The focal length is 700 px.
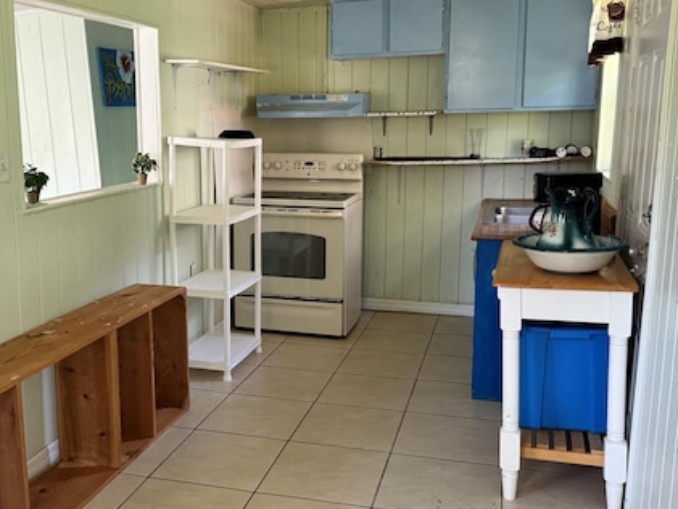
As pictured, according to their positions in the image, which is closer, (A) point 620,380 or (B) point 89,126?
(A) point 620,380

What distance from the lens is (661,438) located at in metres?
2.10

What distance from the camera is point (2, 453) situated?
2194mm

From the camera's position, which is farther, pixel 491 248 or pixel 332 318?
pixel 332 318

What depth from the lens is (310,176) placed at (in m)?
4.82

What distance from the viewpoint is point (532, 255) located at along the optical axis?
8.43 ft

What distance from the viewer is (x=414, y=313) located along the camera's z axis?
502cm

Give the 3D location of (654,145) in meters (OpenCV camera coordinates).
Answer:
(1.05, -0.37, 2.44)

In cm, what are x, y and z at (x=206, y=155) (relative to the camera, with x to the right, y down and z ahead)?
(-77, -58, 404)

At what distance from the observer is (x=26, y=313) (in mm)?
2566

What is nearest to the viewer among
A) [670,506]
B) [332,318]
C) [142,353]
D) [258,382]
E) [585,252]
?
[670,506]

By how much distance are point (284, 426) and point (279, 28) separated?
9.55 ft

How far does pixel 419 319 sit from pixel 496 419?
5.26 feet

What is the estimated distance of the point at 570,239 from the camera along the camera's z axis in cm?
253

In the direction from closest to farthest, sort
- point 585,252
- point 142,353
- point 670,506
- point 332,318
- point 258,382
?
point 670,506 < point 585,252 < point 142,353 < point 258,382 < point 332,318

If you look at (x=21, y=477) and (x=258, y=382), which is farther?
(x=258, y=382)

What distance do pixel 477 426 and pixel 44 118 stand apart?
2.75 metres

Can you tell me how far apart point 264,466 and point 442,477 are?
70 centimetres

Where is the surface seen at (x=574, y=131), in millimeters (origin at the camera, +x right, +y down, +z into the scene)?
(1474, -779, 4557)

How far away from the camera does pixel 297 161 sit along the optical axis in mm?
4820

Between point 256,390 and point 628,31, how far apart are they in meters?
2.39

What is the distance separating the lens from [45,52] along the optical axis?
3.70 m

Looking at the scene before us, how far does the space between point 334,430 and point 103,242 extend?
1326mm
